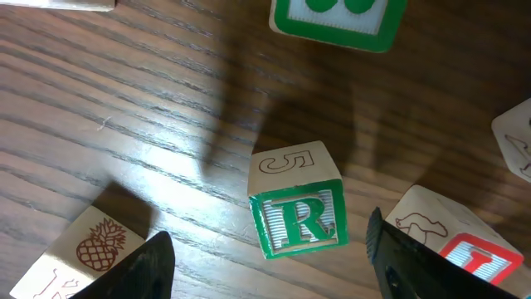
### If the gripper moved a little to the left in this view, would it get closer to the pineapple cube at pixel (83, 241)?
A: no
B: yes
B: yes

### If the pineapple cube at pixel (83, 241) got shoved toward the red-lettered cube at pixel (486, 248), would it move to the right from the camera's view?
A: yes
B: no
A: yes

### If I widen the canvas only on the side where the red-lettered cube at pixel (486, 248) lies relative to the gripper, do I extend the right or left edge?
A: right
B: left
A: right

